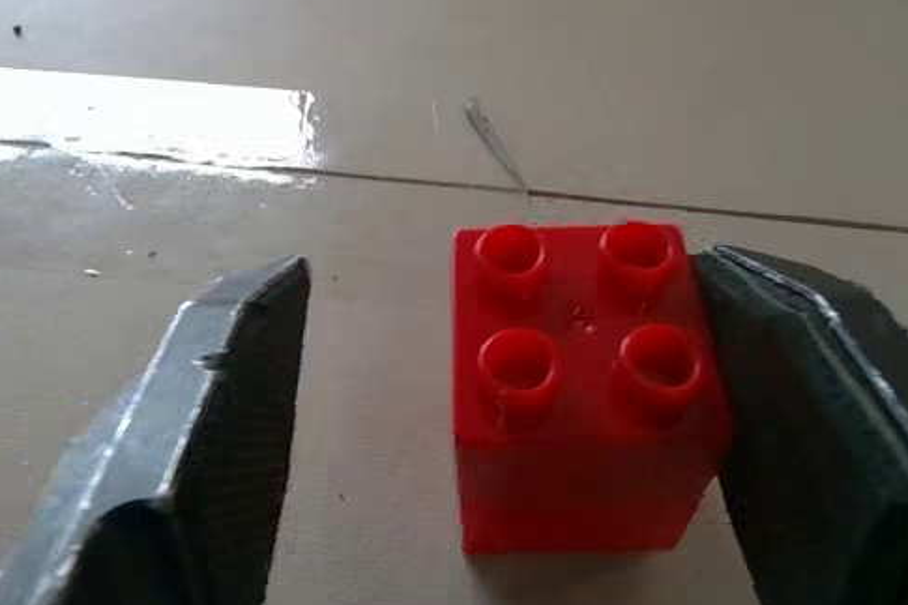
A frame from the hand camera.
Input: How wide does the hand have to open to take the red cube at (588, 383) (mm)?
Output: about 31 mm
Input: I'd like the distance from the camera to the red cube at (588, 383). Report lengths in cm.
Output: about 8.5 cm
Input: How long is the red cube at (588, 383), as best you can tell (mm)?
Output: about 47 mm
